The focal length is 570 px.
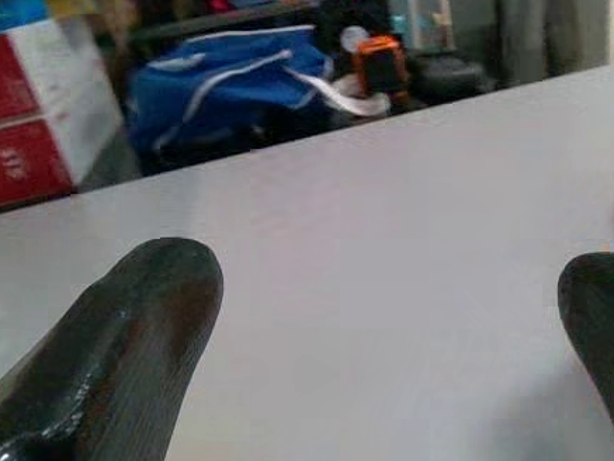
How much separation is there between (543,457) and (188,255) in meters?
0.211

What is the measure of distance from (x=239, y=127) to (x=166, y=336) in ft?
2.468

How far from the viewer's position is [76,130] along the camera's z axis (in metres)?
0.812

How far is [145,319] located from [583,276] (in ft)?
0.229

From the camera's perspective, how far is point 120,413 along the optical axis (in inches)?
2.65

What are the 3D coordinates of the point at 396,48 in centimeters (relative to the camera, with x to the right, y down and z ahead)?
(13.1, -26.5, 81.5)

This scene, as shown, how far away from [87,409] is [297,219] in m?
0.455

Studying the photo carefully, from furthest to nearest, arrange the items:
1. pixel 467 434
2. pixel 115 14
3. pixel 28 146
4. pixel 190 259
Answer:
pixel 115 14, pixel 28 146, pixel 467 434, pixel 190 259

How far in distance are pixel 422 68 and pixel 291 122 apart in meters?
0.206

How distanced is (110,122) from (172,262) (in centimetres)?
94.5

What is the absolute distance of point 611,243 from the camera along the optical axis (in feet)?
1.199

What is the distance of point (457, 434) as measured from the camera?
0.861ft

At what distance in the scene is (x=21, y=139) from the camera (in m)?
0.724

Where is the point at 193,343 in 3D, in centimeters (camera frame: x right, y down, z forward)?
(-1.8, 1.8, 9.4)

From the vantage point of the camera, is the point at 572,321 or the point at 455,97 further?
the point at 455,97

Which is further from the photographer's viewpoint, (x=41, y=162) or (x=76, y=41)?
(x=76, y=41)

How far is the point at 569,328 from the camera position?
10.0 cm

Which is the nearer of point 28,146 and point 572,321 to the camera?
point 572,321

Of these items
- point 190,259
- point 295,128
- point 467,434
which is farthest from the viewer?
point 295,128

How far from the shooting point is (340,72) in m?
0.898

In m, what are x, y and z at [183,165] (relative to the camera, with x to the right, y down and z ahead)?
(-0.174, -0.093, 0.820)

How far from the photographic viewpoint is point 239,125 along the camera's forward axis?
2.658 feet

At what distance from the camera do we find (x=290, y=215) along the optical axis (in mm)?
525
